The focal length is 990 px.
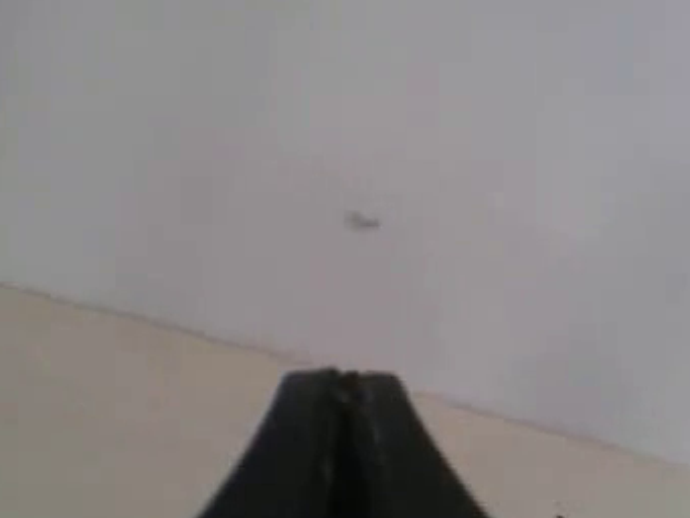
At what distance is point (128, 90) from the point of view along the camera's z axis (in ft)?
2.017

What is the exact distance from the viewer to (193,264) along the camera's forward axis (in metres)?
0.683

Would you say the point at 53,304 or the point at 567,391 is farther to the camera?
the point at 567,391

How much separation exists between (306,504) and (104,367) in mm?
570

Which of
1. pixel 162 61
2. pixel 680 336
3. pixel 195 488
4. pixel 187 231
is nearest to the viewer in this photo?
pixel 195 488

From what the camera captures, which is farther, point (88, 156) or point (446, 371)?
point (446, 371)

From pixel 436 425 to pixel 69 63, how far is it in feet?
1.163

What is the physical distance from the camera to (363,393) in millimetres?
110

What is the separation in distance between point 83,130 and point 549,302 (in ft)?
1.124

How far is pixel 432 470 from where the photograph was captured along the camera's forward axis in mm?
94

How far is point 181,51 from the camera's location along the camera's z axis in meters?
0.604

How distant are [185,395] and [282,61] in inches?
8.66

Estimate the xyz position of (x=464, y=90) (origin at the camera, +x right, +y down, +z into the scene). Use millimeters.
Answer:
(76, -108, 629)

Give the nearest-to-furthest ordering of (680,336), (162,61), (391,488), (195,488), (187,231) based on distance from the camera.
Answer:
(391,488) < (195,488) < (162,61) < (187,231) < (680,336)

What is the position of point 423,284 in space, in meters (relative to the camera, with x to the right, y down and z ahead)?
(0.055, 0.018, 0.702)

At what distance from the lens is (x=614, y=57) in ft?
2.047

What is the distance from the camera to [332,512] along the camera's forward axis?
0.096 meters

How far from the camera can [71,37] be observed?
0.595m

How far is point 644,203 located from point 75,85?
0.383m

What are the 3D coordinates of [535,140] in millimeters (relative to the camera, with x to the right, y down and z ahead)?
(125, -78, 650)

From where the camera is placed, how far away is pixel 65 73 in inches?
23.89

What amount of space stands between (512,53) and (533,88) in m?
0.028
